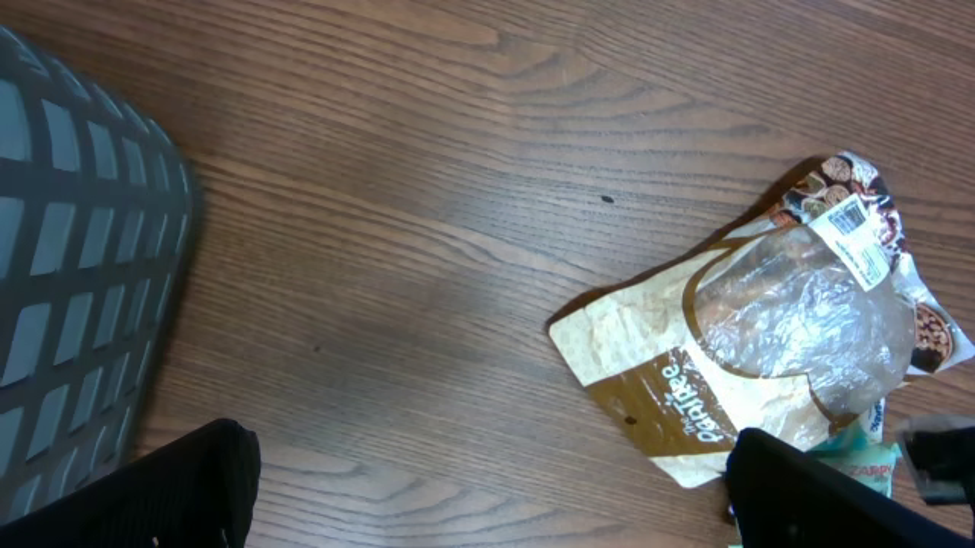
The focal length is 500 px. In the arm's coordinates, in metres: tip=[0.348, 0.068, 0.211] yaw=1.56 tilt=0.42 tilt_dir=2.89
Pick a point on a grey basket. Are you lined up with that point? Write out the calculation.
Grey basket: at (99, 197)
Where the gripper would land: (452, 310)
Error right in the picture ≈ -0.136 m
Error up in the picture ≈ 0.057 m
Picture right, in the arm's axes = (cos(yaw), sin(yaw)) = (cos(1.56), sin(1.56)) = (0.011, 1.000)
Picture up, in the arm's axes = (-sin(yaw), cos(yaw)) = (-1.000, 0.011)
Move = error right × picture right + error up × picture up = -0.136 × (0.011, 1.000) + 0.057 × (-1.000, 0.011) = (-0.058, -0.135) m
Goal = tip + move = (0.348, 0.068) + (-0.058, -0.135) = (0.290, -0.067) m
Length of the move = √((-0.058)² + (-0.135)²) = 0.147 m
Lined up (within 0.02 m)? 0.147 ≥ 0.02, so no
